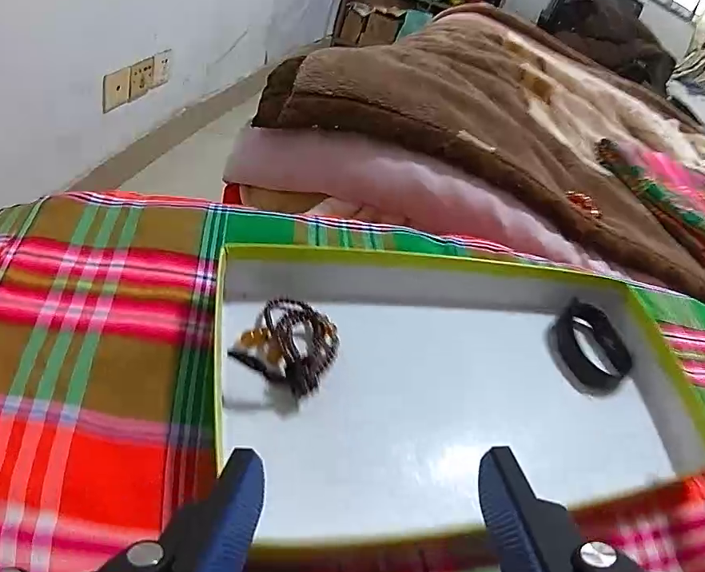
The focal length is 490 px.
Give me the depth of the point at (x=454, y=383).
About 25.4 centimeters.
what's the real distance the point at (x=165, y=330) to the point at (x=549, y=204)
About 39.0 centimeters.
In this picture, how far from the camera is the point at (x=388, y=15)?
About 198.9 centimeters.
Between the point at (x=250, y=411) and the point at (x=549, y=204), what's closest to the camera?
The point at (x=250, y=411).
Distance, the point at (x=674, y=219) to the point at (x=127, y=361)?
About 70.9 centimeters.
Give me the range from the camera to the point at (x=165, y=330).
About 23.4 centimeters.
